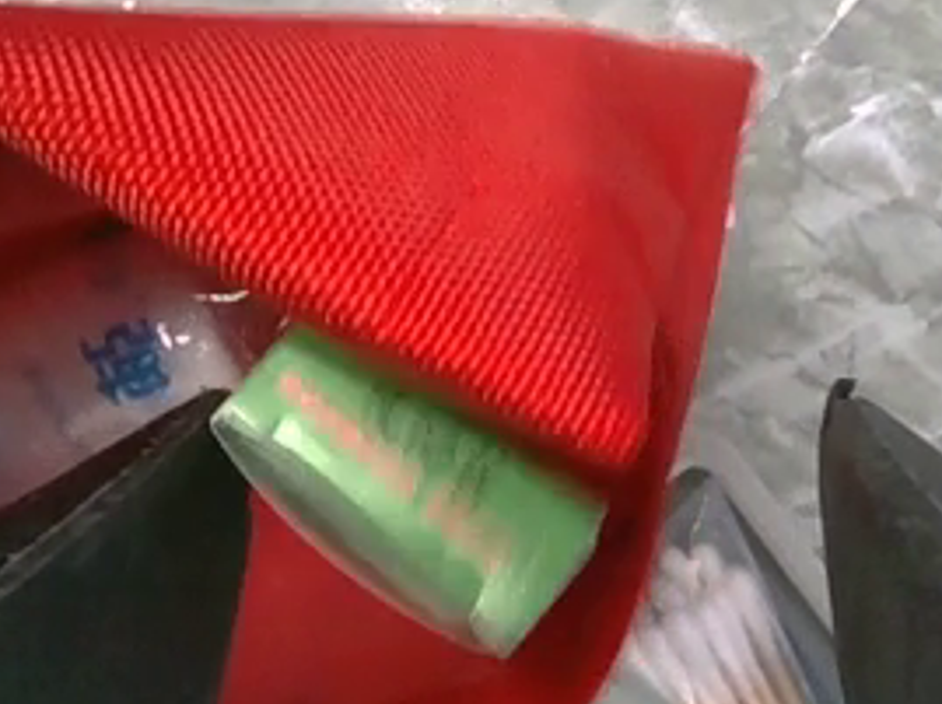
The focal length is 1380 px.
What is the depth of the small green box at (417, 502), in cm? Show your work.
Actual size ≈ 3.4 cm
Edge pixels: (236, 393), (563, 590)
Size in pixels = √((563 - 236)² + (590 - 393)²) = 382 px
Depth = focal length × actual size / size in pixels = 1380 × 3.4 / 382 = 12.3 cm
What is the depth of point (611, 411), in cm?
11.6
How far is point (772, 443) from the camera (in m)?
0.304
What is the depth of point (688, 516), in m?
0.275
